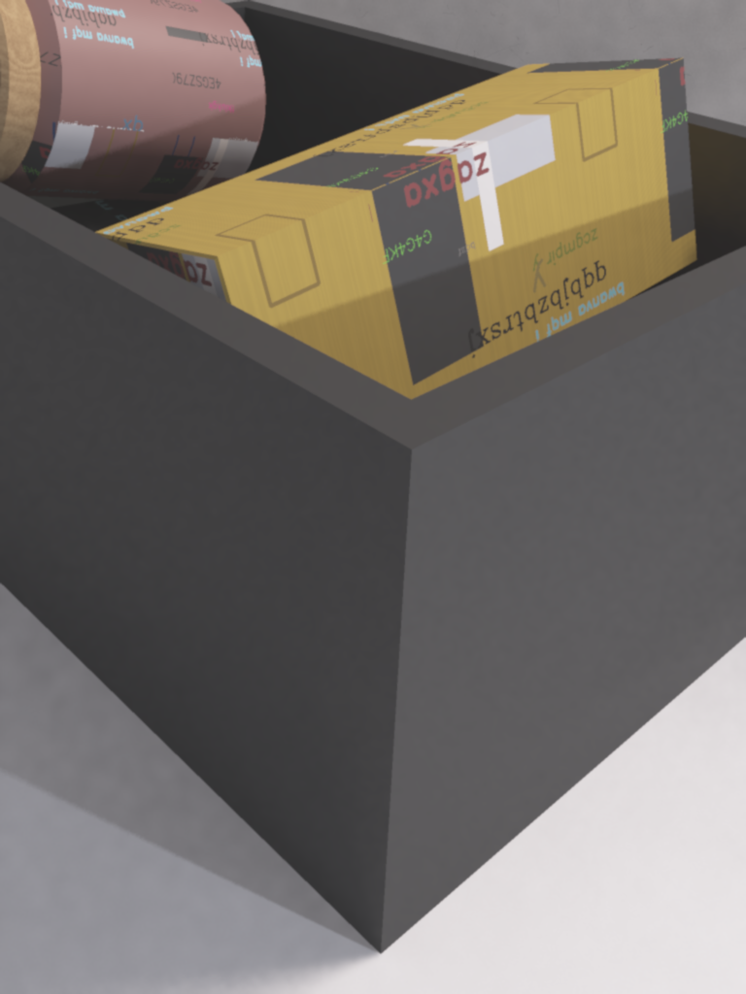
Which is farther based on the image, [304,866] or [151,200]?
[151,200]

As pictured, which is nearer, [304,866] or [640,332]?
[640,332]

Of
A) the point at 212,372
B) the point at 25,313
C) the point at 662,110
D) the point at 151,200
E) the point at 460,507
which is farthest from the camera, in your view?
the point at 151,200

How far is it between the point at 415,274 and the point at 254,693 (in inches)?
5.14

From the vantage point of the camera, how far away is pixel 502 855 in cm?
33.2

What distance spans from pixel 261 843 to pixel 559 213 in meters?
0.222

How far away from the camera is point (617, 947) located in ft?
1.009

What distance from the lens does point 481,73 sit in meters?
0.467

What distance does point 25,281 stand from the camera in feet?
1.004

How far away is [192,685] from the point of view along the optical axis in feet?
1.079

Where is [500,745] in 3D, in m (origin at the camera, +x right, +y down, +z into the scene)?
(0.036, 0.070, 0.299)

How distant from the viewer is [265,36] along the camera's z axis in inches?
22.02

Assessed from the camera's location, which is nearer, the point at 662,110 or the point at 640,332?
the point at 640,332

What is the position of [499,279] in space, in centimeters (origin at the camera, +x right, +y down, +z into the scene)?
(4.0, -6.9, 33.7)

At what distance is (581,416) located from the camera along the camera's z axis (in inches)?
9.78

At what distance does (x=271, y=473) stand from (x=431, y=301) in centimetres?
10.0

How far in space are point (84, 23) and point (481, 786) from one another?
0.292 metres

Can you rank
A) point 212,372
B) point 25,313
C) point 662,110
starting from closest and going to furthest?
point 212,372, point 25,313, point 662,110

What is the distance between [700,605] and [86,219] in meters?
0.283

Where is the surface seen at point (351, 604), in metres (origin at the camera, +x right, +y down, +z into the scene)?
(-0.005, 0.025, 0.244)

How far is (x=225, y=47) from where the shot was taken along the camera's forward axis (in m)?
0.422

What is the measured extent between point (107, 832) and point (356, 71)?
0.373m

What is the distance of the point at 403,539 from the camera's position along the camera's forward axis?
0.220m
